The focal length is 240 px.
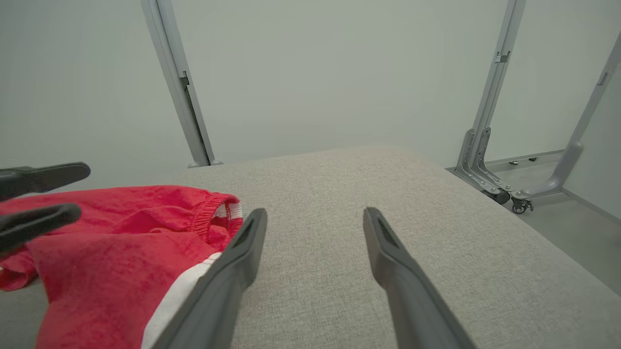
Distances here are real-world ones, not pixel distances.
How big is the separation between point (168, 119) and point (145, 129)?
71mm

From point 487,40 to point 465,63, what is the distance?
3.58 inches

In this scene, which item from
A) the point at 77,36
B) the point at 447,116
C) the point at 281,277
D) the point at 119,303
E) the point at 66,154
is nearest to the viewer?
the point at 119,303

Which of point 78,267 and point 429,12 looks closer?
point 78,267

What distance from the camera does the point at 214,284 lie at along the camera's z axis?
0.068 meters

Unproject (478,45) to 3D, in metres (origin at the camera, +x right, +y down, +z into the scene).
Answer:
(0.526, -0.399, 0.733)

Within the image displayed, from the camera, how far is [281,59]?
65.8 cm

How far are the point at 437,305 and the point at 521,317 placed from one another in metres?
0.177

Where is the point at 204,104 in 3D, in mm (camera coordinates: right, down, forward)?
(-295, -195, 677)

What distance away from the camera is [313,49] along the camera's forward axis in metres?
0.660

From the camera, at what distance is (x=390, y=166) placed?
401 mm

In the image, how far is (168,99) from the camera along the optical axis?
2.138 feet

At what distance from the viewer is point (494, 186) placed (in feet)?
2.831

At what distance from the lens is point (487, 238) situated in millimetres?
244

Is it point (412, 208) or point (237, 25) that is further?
point (237, 25)

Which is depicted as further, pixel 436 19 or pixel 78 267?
pixel 436 19

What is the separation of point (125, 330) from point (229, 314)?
13.4 centimetres

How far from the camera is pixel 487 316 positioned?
0.172m

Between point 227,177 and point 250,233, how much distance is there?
325mm

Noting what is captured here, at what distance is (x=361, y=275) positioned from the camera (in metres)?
0.211

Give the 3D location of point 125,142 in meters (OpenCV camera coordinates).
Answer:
(-0.527, -0.089, 0.680)

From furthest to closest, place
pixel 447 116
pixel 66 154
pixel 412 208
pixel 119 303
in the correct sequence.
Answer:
pixel 447 116 → pixel 66 154 → pixel 412 208 → pixel 119 303

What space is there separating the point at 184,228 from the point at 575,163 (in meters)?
1.062
